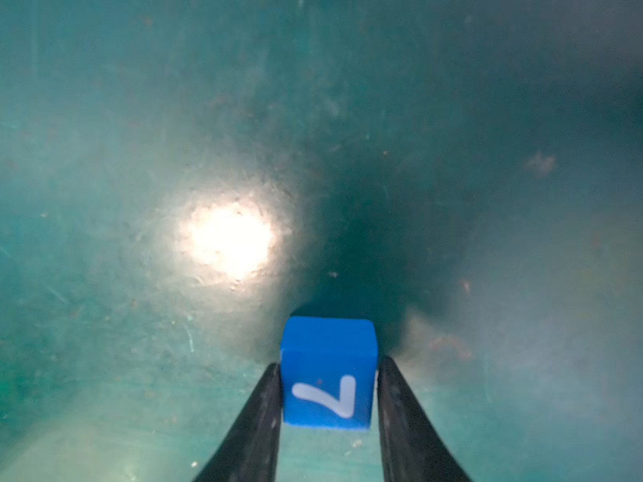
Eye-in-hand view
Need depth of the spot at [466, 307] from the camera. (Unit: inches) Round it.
roughly 4 in
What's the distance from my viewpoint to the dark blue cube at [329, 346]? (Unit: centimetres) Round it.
roughly 9 cm
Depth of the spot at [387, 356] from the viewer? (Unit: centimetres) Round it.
roughly 10 cm
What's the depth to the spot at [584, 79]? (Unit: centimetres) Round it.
roughly 7 cm
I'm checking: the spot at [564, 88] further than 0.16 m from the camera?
no
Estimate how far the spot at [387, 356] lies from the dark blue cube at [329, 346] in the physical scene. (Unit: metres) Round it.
roughly 0.03 m
